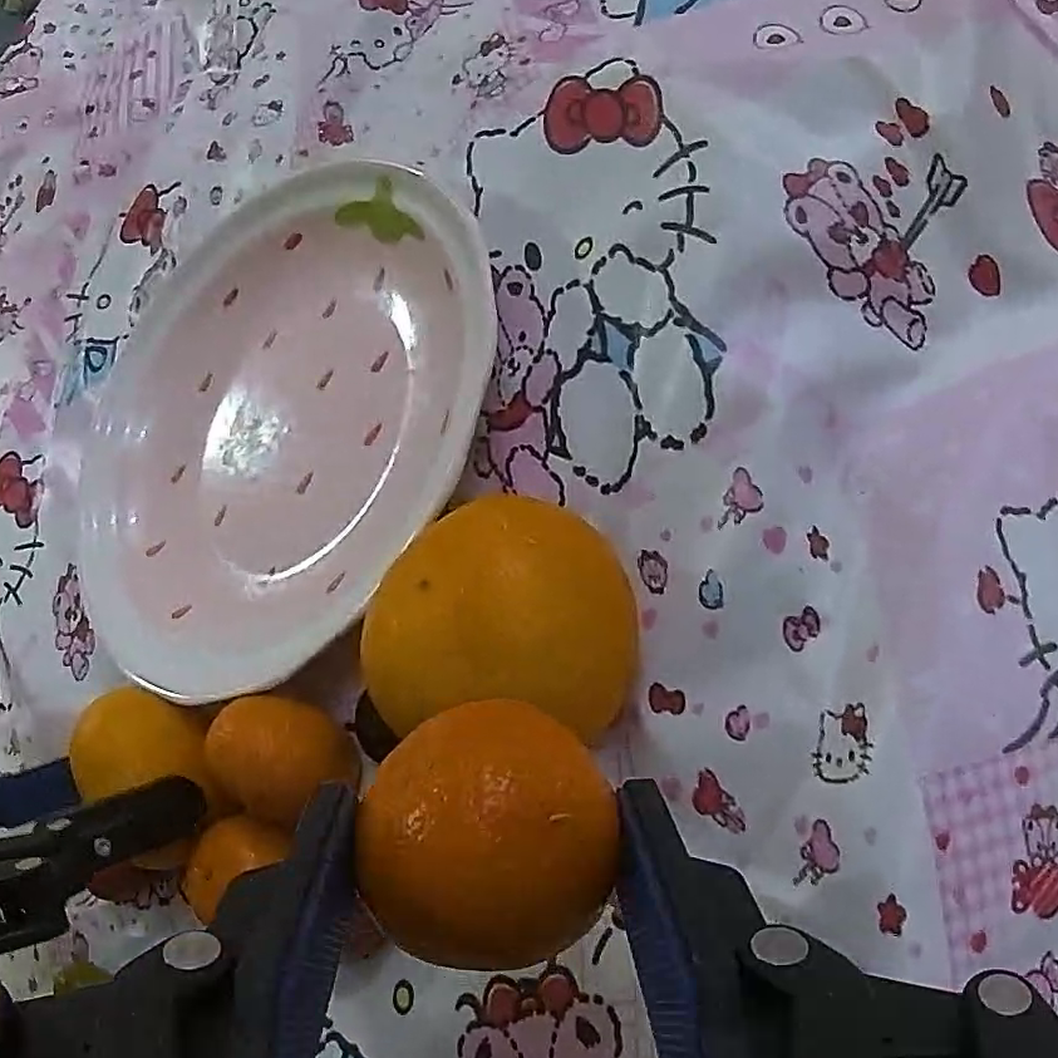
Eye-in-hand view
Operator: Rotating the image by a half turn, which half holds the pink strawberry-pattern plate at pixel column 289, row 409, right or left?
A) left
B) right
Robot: B
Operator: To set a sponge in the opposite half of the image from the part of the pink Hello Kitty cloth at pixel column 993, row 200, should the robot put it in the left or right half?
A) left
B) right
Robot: A
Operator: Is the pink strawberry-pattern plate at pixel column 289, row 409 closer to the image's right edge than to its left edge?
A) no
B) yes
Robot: A
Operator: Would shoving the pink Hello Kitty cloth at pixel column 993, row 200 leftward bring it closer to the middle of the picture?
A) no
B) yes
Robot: B
